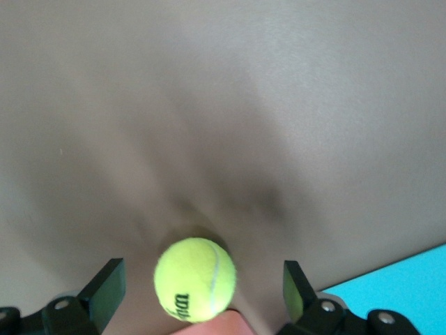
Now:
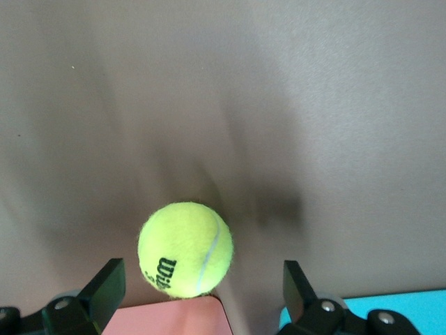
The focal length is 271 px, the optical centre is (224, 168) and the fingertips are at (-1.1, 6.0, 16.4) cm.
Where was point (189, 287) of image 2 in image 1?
[205, 313]
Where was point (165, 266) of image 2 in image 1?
[181, 301]
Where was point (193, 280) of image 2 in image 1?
[206, 306]
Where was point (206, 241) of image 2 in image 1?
[208, 271]
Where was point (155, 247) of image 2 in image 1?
[169, 287]
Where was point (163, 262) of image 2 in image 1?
[178, 297]
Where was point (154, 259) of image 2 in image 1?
[170, 296]
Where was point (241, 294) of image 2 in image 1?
[255, 300]
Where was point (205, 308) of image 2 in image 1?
[227, 323]
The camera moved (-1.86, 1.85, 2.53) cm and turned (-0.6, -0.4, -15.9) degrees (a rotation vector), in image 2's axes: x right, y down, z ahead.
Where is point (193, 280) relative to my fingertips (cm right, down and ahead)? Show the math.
In image 1: (206, 306)
Lens distortion: small
Without the rotation = (206, 306) rotated by (0.6, 0.4, 15.9) degrees = (171, 292)
Disparity in x = 171 - 193 = -22 px
Pixels from centre = 171 - 224 = -53 px
Depth = (focal length * move right - pixels from centre * move ahead) / disparity = (271 * (-1.86) - (-53) * 2.53) / (-22) = (-504.06 - (-134.09)) / (-22) = -369.97 / (-22) = 16.8 cm
Right of the camera = (x - centre x) * depth / focal length = (193 - 224) * 16.8 / 271 = -1.9 cm
Down from the camera = (y - centre y) * depth / focal length = (280 - 168) * 16.8 / 271 = 6.9 cm
Offset = (right, down, depth) - fingertips = (-1.9, 6.9, 16.8) - (-1.1, 6.0, 16.4) = (-0.8, 0.9, 0.4) cm
Would the fingertips close on that exact spot? maybe
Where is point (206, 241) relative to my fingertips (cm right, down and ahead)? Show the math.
In image 1: (208, 271)
Lens distortion: small
Without the rotation = (208, 271) rotated by (0.6, 0.4, 15.9) degrees = (183, 260)
Disparity in x = 183 - 206 = -23 px
Pixels from centre = 183 - 224 = -41 px
Depth = (focal length * move right - pixels from centre * move ahead) / disparity = (271 * (-1.86) - (-41) * 2.53) / (-23) = (-504.06 - (-103.73)) / (-23) = -400.33 / (-23) = 17.4 cm
Right of the camera = (x - centre x) * depth / focal length = (206 - 224) * 17.4 / 271 = -1.2 cm
Down from the camera = (y - centre y) * depth / focal length = (241 - 168) * 17.4 / 271 = 4.7 cm
Offset = (right, down, depth) - fingertips = (-1.2, 4.7, 17.4) - (-1.1, 6.0, 16.4) = (-0.1, -1.3, 1.0) cm
Would the fingertips close on that exact spot? maybe
